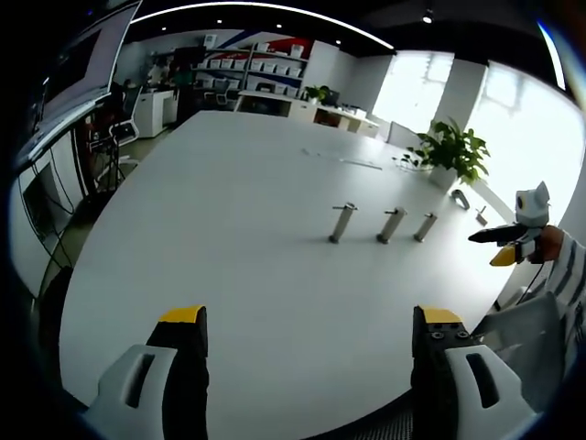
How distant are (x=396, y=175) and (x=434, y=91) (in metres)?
3.065

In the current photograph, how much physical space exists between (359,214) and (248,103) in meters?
4.842

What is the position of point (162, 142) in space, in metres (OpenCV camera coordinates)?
(-0.417, -0.236, 0.410)

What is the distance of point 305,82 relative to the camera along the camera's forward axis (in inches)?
158.47

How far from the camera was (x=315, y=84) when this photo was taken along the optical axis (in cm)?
412.0

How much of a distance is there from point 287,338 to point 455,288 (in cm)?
31.2

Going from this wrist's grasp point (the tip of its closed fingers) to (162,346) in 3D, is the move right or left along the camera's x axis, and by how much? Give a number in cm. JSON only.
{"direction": "left", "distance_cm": 6.6}

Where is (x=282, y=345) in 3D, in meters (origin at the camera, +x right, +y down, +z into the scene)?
(-0.022, 0.111, 0.153)

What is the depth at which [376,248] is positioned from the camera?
0.967ft

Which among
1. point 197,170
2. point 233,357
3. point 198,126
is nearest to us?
point 233,357

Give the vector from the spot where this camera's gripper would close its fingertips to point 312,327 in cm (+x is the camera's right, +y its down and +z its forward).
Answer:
(0.3, 4.5, 5.9)

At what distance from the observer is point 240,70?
134.39 inches

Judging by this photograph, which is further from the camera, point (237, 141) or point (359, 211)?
point (237, 141)

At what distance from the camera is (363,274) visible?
0.246m

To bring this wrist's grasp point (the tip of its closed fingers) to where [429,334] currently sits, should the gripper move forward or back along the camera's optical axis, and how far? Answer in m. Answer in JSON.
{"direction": "back", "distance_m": 0.046}

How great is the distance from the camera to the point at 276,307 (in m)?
0.182

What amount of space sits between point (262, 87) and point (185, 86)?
194.4 cm

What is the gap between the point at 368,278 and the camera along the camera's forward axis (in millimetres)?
243

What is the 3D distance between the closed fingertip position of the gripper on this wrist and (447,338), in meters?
0.083

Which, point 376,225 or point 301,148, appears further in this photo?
point 301,148

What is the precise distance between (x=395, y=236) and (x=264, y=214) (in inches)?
9.37

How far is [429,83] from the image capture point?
2156mm

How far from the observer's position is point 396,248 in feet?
1.014

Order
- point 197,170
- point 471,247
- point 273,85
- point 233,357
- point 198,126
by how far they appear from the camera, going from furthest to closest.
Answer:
point 273,85, point 198,126, point 471,247, point 197,170, point 233,357

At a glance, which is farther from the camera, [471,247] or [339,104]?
[339,104]

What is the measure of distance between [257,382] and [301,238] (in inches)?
7.53

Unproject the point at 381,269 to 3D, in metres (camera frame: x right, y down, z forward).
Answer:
(0.108, 0.066, 0.261)
